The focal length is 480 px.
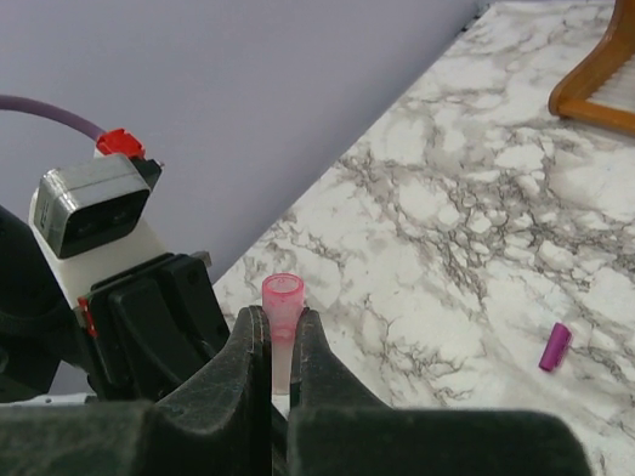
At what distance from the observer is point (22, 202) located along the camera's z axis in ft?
2.000

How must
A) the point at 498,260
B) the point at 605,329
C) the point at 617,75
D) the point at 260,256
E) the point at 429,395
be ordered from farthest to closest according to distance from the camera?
the point at 260,256 > the point at 617,75 > the point at 498,260 > the point at 429,395 > the point at 605,329

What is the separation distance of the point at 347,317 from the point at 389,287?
0.194 feet

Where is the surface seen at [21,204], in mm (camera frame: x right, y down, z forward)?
(-387, -44, 609)

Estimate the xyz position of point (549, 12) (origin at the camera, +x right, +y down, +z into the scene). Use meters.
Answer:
(0.327, -0.318, 0.689)

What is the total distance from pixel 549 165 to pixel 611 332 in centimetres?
20.7

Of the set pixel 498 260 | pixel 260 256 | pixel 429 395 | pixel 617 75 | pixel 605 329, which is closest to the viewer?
pixel 605 329

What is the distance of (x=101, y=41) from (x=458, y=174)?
46.8 centimetres

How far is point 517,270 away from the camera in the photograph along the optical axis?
0.469 meters

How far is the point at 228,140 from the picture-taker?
2.333 ft

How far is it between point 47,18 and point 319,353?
2.012 ft

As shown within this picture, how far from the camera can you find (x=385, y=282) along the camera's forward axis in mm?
553

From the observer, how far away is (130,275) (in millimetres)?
237

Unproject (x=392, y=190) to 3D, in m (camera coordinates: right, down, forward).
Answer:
(0.100, -0.064, 0.644)

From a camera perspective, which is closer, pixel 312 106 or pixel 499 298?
pixel 499 298

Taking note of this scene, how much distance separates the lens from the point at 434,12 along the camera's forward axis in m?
0.799

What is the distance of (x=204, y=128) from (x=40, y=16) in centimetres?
23.3

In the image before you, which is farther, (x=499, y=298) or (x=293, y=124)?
(x=293, y=124)

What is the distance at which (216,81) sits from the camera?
0.671m

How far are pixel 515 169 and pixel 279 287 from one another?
478 mm

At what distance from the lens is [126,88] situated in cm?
61.8

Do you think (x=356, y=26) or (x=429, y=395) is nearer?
(x=429, y=395)

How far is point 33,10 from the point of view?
0.540m
